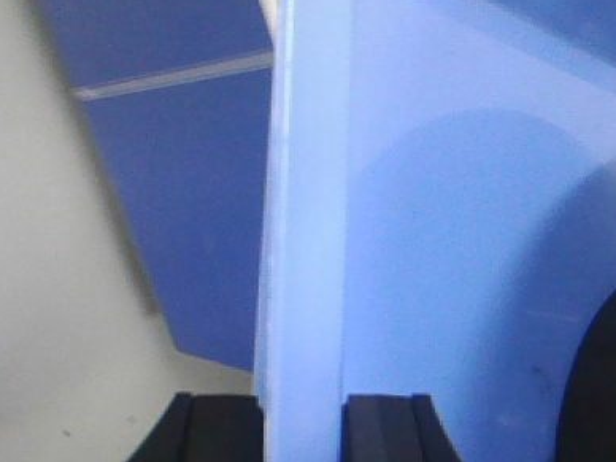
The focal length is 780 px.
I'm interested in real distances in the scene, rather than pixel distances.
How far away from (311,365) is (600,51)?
0.173m

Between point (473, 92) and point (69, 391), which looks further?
point (69, 391)

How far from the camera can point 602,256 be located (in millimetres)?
238

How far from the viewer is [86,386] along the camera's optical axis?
3.845 ft

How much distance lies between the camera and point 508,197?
21.4 centimetres

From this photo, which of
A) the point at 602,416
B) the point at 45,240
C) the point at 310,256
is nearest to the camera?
the point at 310,256

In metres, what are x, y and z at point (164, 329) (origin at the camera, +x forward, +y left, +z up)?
(1.270, 0.234, -0.160)

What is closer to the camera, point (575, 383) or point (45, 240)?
point (575, 383)

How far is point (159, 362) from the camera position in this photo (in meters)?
1.265

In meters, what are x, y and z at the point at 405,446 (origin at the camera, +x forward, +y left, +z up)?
(0.101, -0.013, -0.028)

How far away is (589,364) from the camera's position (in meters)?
0.223

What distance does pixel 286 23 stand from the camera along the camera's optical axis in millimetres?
136

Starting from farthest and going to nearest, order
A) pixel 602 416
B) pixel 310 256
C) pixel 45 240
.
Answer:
pixel 45 240 → pixel 602 416 → pixel 310 256

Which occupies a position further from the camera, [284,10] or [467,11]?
[467,11]

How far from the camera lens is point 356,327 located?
176mm

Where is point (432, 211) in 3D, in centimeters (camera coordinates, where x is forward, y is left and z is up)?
(19.5, -3.1, 0.5)

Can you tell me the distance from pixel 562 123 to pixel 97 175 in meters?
1.023

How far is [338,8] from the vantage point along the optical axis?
140 millimetres

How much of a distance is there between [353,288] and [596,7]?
11.9cm

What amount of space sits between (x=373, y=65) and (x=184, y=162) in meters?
0.782

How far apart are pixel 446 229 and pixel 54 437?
1063mm

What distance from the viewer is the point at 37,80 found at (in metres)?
1.132

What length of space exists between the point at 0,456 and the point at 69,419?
0.342 feet
